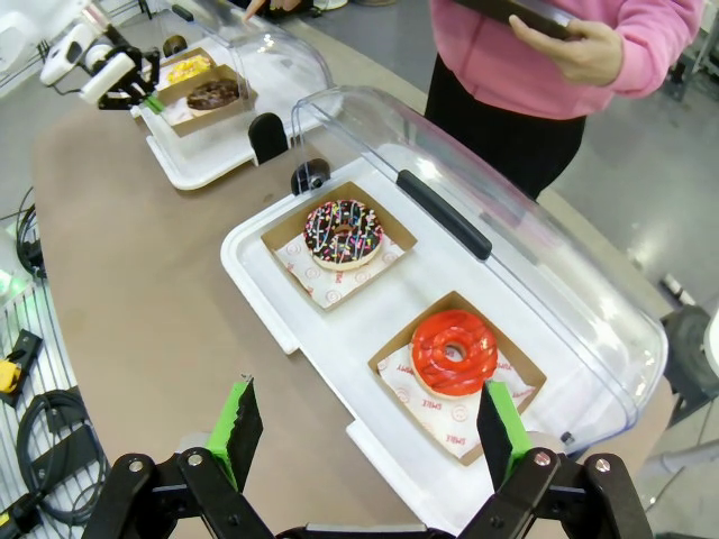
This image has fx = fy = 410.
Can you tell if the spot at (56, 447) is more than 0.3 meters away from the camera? yes
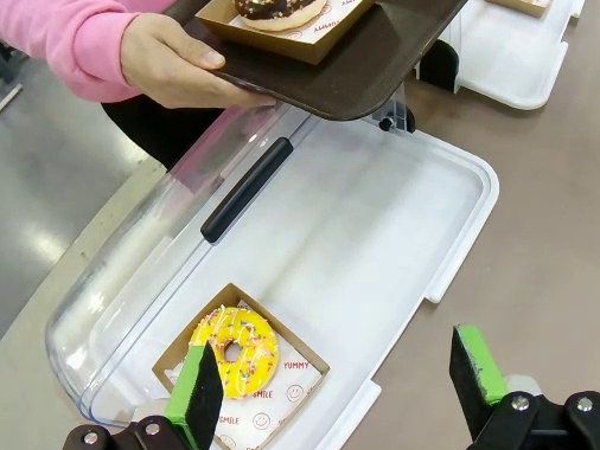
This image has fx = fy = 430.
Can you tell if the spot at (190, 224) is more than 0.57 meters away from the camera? no
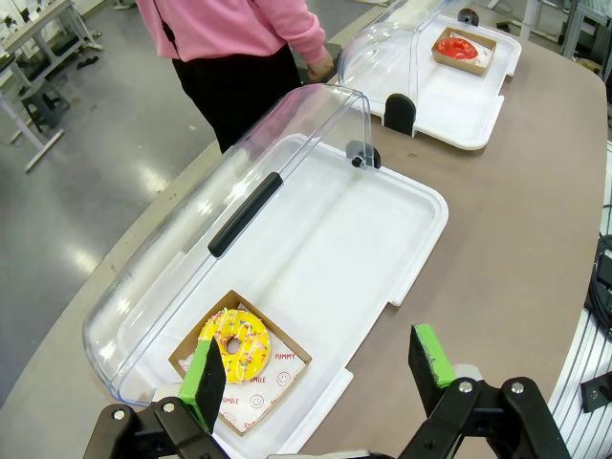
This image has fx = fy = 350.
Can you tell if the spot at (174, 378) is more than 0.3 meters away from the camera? yes
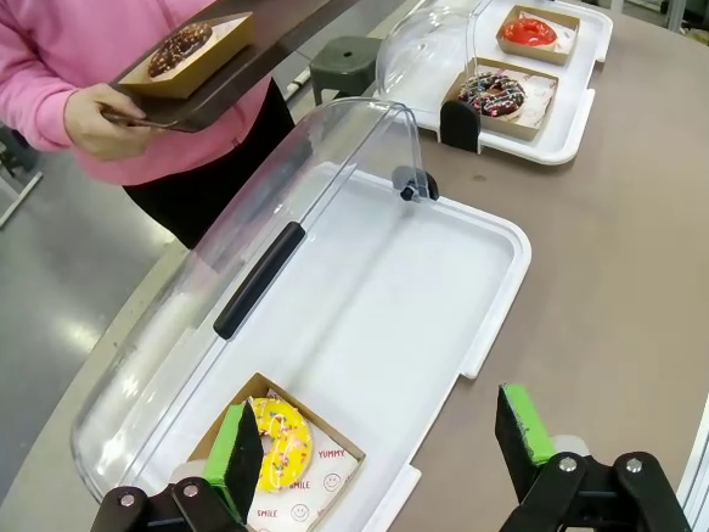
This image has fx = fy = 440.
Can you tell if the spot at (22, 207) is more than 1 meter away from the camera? yes
